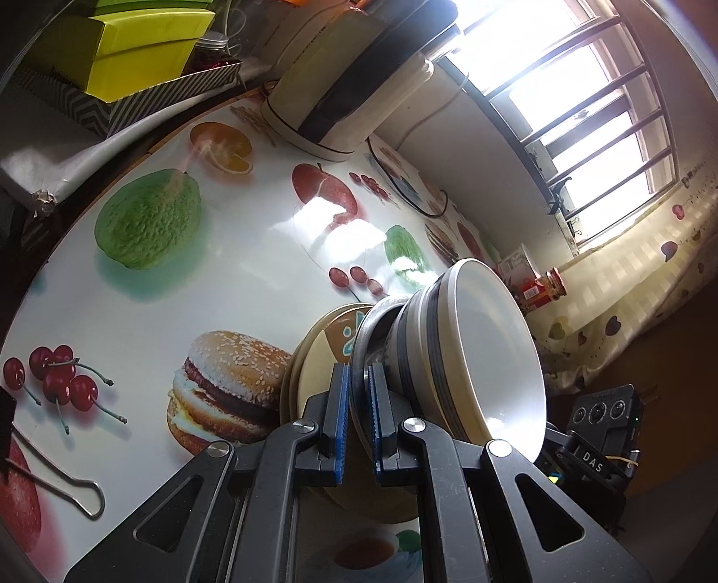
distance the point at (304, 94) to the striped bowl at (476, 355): 0.299 meters
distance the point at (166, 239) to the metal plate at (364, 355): 0.143 meters
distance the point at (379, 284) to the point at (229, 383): 0.169 meters
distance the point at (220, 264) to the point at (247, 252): 0.023 meters
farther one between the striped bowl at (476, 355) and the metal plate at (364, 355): the striped bowl
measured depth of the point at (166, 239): 0.144 meters
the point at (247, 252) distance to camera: 0.183 meters
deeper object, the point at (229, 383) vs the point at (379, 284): the point at (379, 284)
